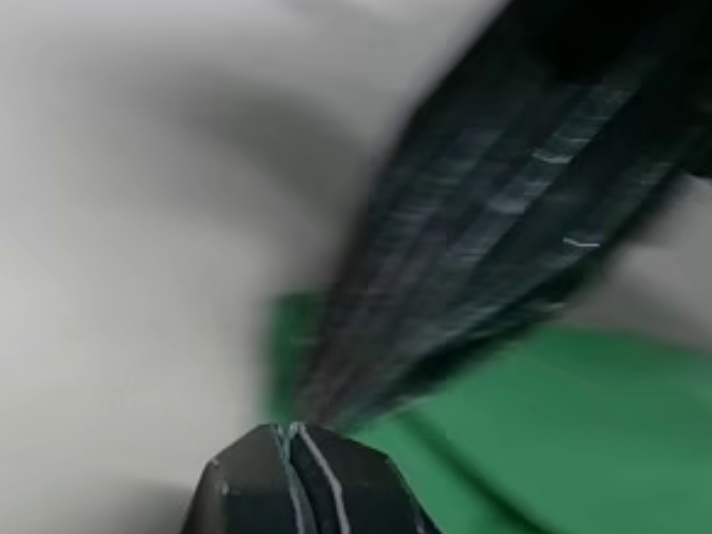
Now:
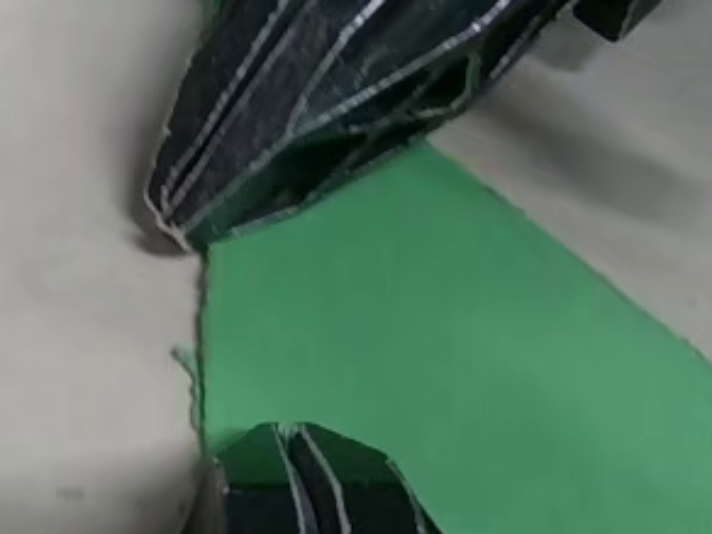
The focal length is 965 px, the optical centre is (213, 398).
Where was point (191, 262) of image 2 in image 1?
out of view
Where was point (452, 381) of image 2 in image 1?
out of view
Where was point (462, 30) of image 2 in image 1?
moved
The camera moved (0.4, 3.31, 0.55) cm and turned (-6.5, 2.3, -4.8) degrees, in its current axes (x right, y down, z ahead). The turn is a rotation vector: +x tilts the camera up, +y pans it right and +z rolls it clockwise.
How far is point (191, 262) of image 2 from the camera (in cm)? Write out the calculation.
In image 1: out of view, so can't triangulate
Depth by eye ~ 11.0 cm
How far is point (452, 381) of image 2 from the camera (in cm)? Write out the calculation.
In image 1: out of view, so can't triangulate
Depth by eye ~ 10.8 cm
